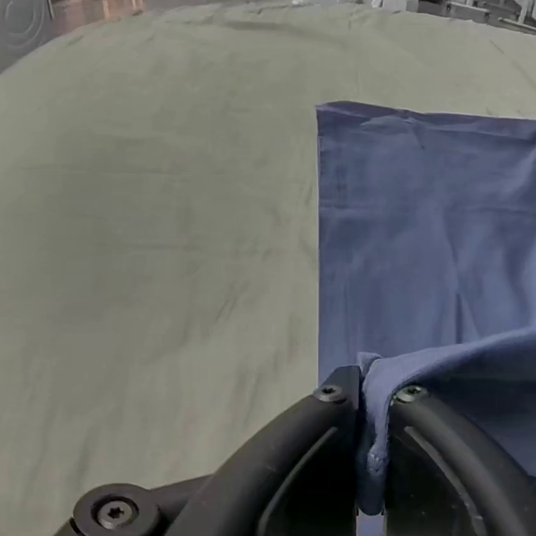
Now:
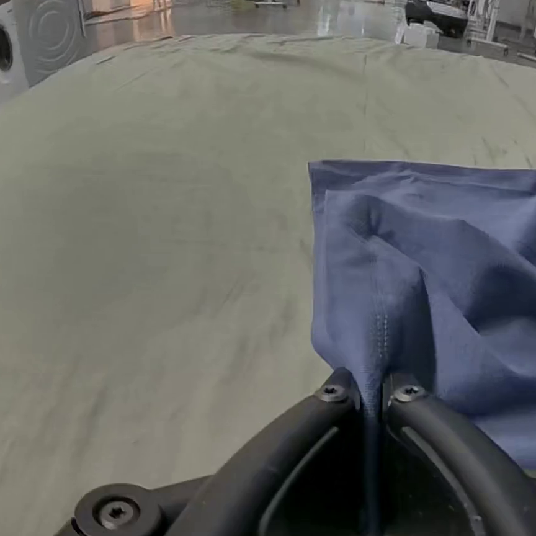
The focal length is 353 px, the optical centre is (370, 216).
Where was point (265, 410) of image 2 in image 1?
hidden
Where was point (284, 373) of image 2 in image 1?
hidden
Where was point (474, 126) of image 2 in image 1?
[474, 93]
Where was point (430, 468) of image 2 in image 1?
on the gripper
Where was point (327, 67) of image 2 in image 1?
[309, 33]
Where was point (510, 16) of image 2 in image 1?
out of view
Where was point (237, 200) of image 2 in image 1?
[220, 187]
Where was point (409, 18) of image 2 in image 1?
out of view
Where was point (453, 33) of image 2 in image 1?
out of view
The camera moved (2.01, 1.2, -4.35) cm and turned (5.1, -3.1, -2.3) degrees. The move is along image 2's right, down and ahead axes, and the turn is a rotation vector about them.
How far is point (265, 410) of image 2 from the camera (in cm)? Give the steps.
In image 1: hidden, so can't triangulate
Estimated depth ≈ 18.3 cm
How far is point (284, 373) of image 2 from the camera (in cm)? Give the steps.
In image 1: hidden, so can't triangulate
Estimated depth ≈ 20.4 cm
